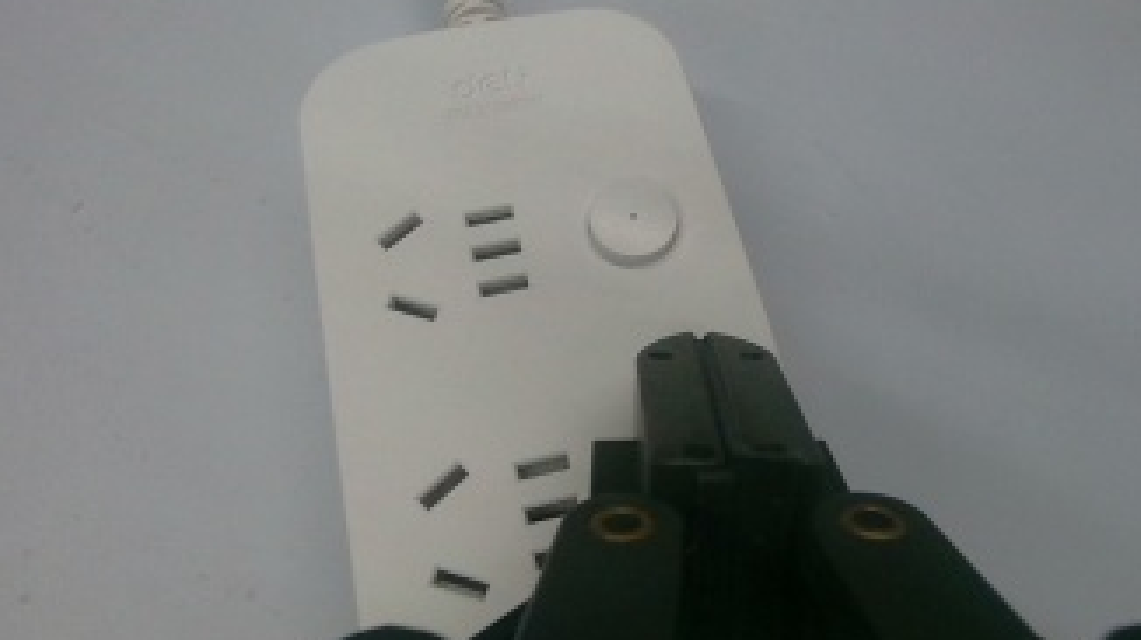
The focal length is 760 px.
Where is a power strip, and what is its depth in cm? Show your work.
Location: (526, 239)
Opposite edges: (328, 349), (759, 293)
Size in the image = sqrt((759 - 328)^2 + (349 - 293)^2) = 435 px
True size ≈ 6.6 cm
Depth = focal length * true size / size in the image = 760 * 6.6 / 435 = 11.5 cm
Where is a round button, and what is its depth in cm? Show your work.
Location: (635, 211)
Opposite edges: (589, 223), (677, 223)
Size in the image = 677 - 589 = 88 px
True size ≈ 1.4 cm
Depth = focal length * true size / size in the image = 760 * 1.4 / 88 = 12.1 cm
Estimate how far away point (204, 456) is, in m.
0.14
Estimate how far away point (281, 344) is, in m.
0.15
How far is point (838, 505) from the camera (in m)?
0.07
